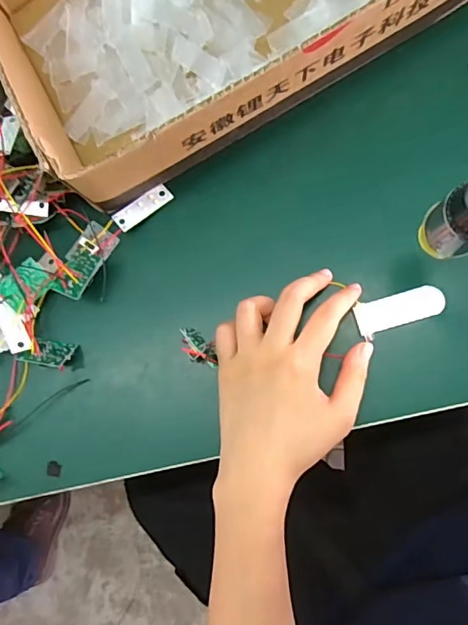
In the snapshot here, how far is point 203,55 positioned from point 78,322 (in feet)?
0.698

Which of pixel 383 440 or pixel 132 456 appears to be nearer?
pixel 132 456

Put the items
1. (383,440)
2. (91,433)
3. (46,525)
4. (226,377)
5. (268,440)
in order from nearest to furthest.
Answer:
1. (268,440)
2. (226,377)
3. (91,433)
4. (383,440)
5. (46,525)

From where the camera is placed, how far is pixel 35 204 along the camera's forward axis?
36.4cm

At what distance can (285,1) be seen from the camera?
37.3cm

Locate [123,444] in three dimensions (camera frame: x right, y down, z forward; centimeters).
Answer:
(-7.9, 9.4, 34.6)

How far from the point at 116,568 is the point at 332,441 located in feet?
3.154

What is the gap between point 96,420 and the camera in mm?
350

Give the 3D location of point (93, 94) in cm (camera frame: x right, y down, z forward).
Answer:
(-10.6, -16.4, 36.7)

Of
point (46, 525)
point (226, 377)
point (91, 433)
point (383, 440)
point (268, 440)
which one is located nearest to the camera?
point (268, 440)

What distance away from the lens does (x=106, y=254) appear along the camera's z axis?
1.177ft

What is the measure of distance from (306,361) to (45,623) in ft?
3.729

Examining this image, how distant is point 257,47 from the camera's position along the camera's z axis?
363 millimetres

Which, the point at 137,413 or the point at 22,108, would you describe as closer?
the point at 22,108

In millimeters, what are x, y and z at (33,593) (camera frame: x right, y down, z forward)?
(-453, 633, 1100)

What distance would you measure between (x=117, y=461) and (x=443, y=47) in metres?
0.378

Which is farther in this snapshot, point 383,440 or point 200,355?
point 383,440

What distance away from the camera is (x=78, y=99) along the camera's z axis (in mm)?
372

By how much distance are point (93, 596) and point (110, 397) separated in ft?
3.084

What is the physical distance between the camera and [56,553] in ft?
3.580

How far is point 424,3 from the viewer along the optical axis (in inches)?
12.42

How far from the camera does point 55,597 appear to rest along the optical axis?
1096 millimetres

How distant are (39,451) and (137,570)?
831mm
